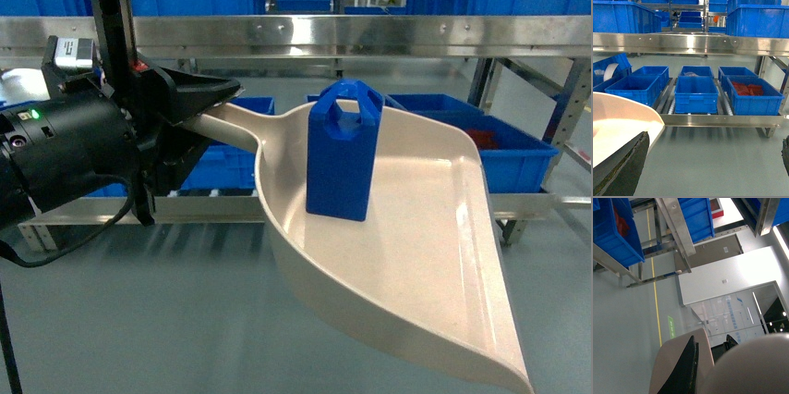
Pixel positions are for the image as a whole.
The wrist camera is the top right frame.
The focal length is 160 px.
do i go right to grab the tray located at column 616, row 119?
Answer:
Nope
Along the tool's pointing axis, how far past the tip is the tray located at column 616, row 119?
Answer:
6.1 in forward.
